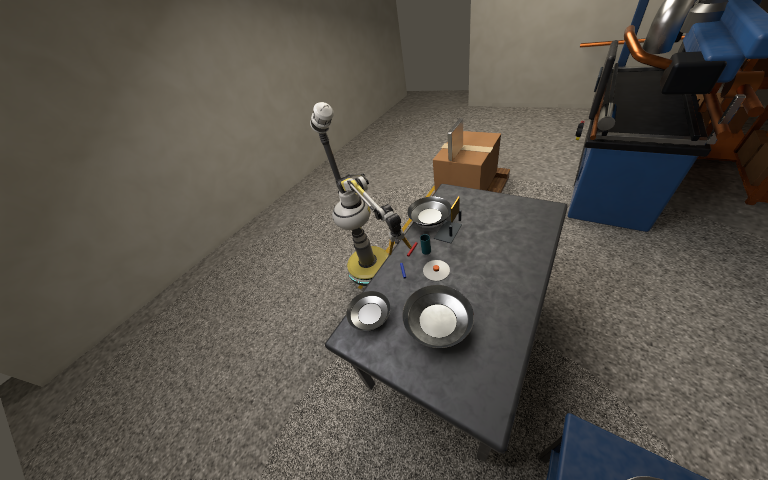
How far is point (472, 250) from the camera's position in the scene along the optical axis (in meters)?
1.951

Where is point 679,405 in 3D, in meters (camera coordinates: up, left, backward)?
(-1.084, -1.936, -1.800)

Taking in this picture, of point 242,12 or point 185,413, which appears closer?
point 185,413

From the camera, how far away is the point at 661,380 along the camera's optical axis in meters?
1.911

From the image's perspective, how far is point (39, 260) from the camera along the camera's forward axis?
102.02 inches

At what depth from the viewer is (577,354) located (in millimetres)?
2124

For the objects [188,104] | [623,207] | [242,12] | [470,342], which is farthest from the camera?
[242,12]

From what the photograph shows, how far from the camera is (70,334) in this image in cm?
290.2

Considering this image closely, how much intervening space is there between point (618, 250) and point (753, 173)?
1.779 metres

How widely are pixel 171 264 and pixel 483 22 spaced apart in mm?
6254

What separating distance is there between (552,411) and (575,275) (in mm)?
1280

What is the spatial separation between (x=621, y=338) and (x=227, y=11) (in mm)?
5322

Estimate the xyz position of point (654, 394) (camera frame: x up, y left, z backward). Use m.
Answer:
(-1.048, -1.836, -1.864)

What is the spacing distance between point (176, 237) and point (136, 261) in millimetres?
476

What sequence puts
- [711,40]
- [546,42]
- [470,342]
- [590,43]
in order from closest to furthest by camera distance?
1. [470,342]
2. [711,40]
3. [590,43]
4. [546,42]

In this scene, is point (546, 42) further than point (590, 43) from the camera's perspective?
Yes

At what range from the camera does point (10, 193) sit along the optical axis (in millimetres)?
2358

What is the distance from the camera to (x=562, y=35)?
14.539ft

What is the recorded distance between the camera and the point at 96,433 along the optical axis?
238.2cm

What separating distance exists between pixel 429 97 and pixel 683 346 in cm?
647.3

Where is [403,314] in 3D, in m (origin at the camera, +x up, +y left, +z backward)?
(-0.436, -0.114, -1.607)

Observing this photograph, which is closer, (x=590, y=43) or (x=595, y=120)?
(x=595, y=120)

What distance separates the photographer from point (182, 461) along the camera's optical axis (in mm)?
2105
